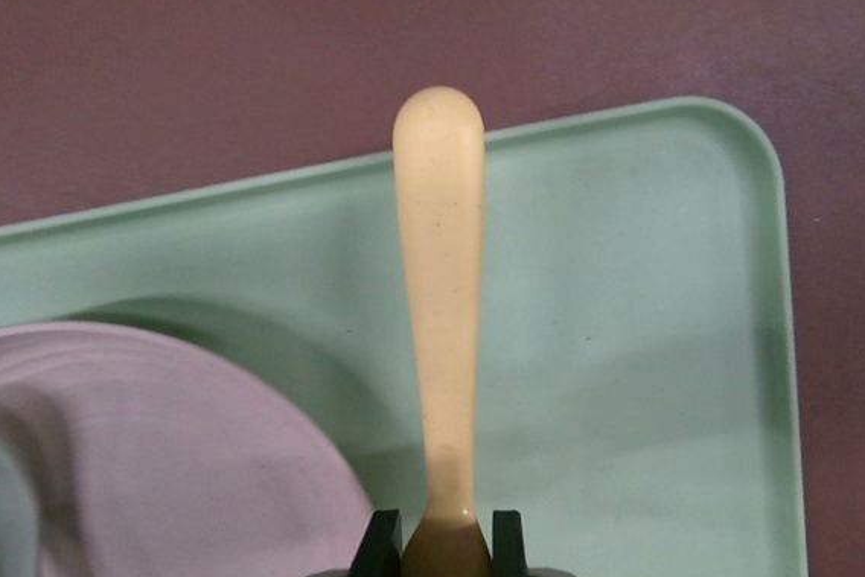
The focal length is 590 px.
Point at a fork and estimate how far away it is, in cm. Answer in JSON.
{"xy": [439, 130], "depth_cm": 12.1}
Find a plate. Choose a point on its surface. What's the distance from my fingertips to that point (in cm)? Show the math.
Where the fingertips would meet: pixel (446, 541), depth: about 16.4 cm
Plate: pixel (181, 484), depth: about 22.0 cm
Ahead = object depth - fingertip depth = 22.0 - 16.4 = 5.6 cm
Right of the fingertips: about -10.3 cm
Down from the fingertips: about 0.0 cm
Total distance = sqrt(ahead^2 + right^2 + down^2) = sqrt(5.6^2 + (-10.3)^2 + 0.0^2) = 11.7 cm
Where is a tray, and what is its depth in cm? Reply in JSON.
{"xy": [638, 431], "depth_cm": 22.6}
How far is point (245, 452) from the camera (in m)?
0.218
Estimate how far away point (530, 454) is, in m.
0.227
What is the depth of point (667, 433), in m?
0.227
